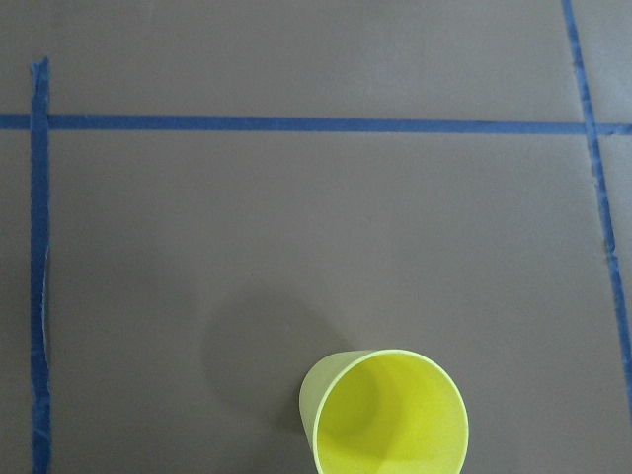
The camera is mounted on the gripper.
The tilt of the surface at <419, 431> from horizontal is 74 degrees.
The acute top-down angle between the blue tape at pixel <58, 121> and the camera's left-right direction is 4 degrees.
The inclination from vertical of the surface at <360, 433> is 57 degrees.
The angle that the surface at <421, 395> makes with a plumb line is 15 degrees.
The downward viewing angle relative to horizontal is 75 degrees.
